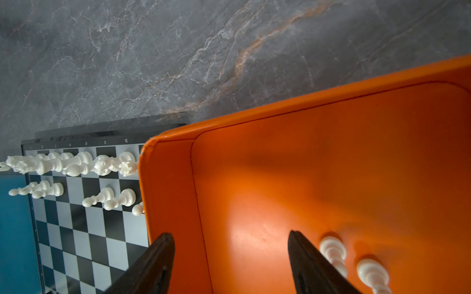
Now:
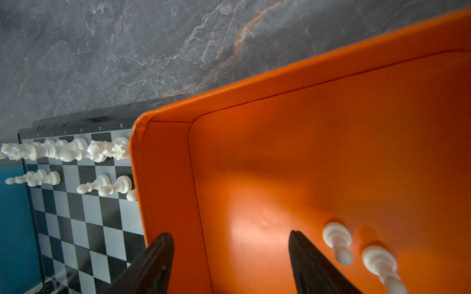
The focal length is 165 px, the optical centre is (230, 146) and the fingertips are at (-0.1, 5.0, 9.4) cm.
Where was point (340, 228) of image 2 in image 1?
[336, 242]
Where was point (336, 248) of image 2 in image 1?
[332, 262]
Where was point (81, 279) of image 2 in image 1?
[82, 290]
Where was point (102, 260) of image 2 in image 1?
[104, 271]
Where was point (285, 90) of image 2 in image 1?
[285, 112]
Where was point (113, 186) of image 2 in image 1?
[118, 200]
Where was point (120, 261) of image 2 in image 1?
[122, 272]
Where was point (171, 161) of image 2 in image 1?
[175, 176]
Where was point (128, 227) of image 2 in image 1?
[131, 239]
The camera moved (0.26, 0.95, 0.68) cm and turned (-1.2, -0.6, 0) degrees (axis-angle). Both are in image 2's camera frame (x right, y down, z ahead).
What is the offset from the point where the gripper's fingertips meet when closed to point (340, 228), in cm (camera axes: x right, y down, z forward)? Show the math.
Same point in image 1: (336, 242)
Lens distortion: small, but non-square pixels can throw off triangulation
Depth ≈ 10.3 cm
Right of the camera ≈ 6.9 cm
Down from the camera ≈ 4.8 cm
Offset = (right, down, depth) − fingertips = (6.9, 4.8, 10.3) − (-0.1, 5.0, 9.4) = (7.0, -0.2, 0.9) cm
Between the fingers? no
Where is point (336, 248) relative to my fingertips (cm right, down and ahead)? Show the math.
Same point in image 1: (332, 262)
Lens distortion: small, but non-square pixels can throw off triangulation
Depth ≈ 9.2 cm
Right of the camera ≈ 6.0 cm
Down from the camera ≈ 5.4 cm
Offset = (right, down, depth) − fingertips = (6.0, 5.4, 9.2) − (-0.1, 5.0, 9.4) = (6.1, 0.4, -0.2) cm
Between the fingers? no
